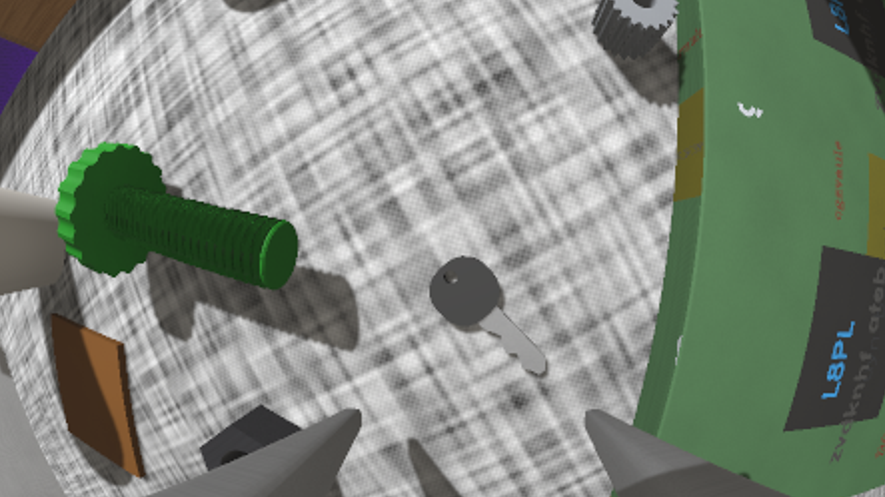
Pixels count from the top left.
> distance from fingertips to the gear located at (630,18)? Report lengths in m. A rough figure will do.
0.12 meters.
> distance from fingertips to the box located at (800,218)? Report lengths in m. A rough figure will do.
0.11 meters.
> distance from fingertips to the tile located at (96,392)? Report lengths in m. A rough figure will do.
0.19 meters.
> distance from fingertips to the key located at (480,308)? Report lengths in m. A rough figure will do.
0.03 meters.
